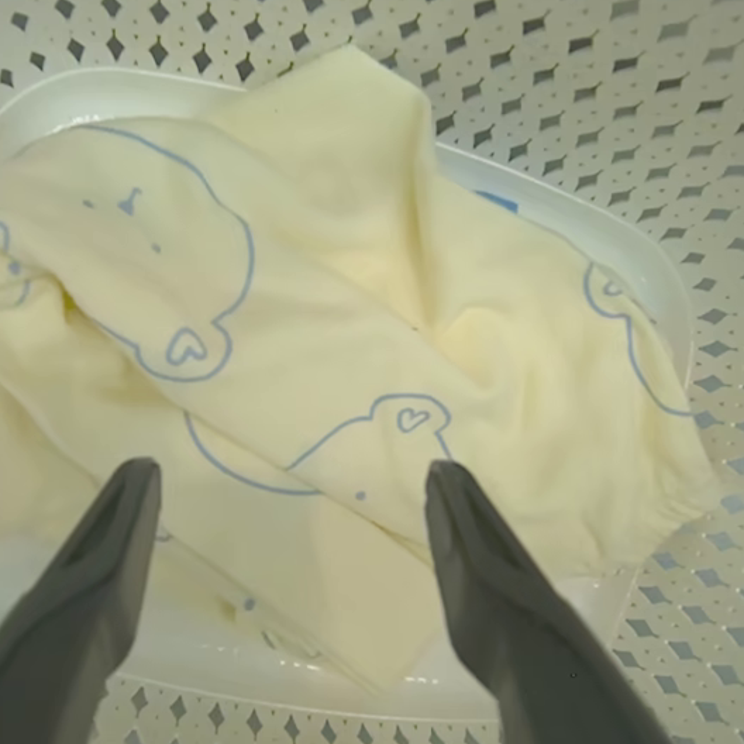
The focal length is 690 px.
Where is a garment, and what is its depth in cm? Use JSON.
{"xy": [217, 295], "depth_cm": 17.6}
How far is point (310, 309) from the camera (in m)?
0.184
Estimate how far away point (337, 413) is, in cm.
19.2
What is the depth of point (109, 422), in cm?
18.2
